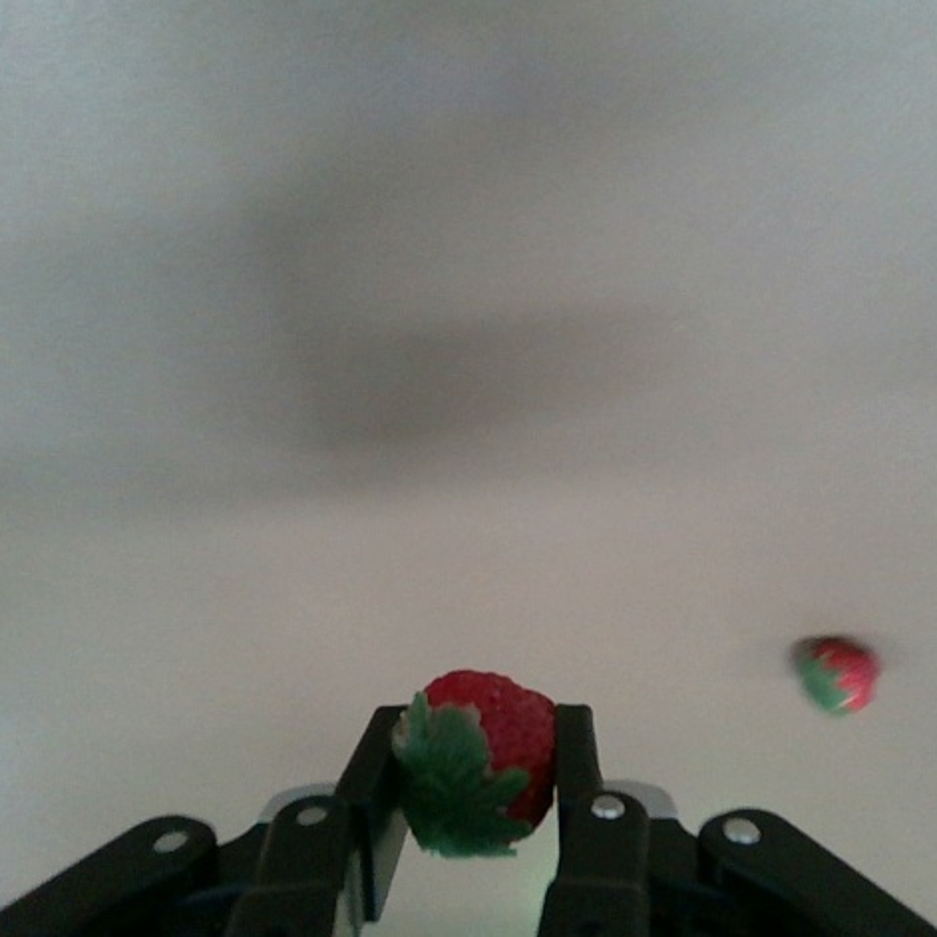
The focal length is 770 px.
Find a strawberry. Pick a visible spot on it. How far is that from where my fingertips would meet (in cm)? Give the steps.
Where the fingertips would meet: at (481, 742), depth ≈ 16.4 cm
Strawberry: at (476, 733), depth ≈ 13.0 cm
Forward = object depth - fingertip depth = 13.0 - 16.4 = -3.4 cm
Right of the fingertips ≈ 0.1 cm
Down from the fingertips ≈ -1.4 cm
Total distance = sqrt(forward^2 + right^2 + down^2) = sqrt((-3.4)^2 + 0.1^2 + (-1.4)^2) = 3.7 cm
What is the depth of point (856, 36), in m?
0.209
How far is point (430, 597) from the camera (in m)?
0.365
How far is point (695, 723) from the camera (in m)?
0.402
